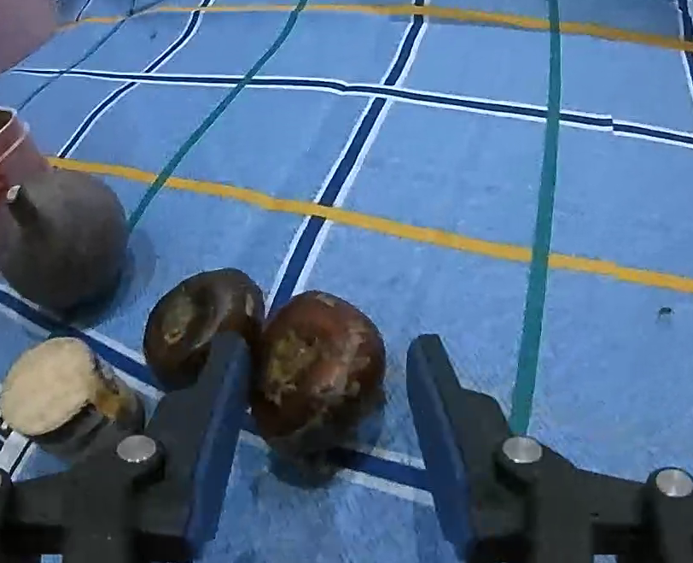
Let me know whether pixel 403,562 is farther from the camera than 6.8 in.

No

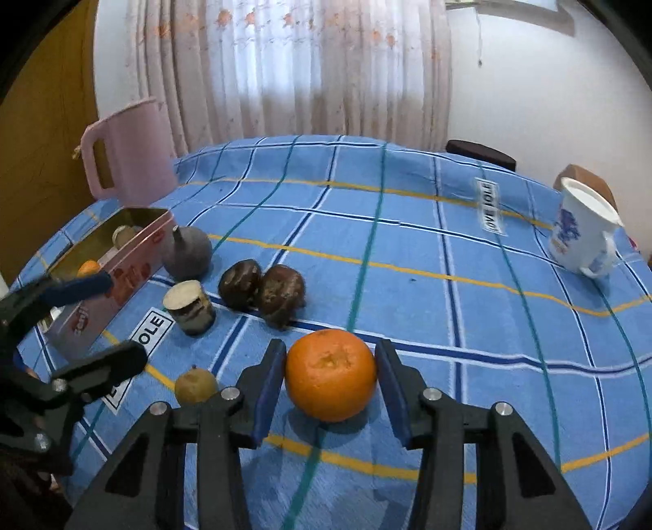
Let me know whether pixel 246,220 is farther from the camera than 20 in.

No

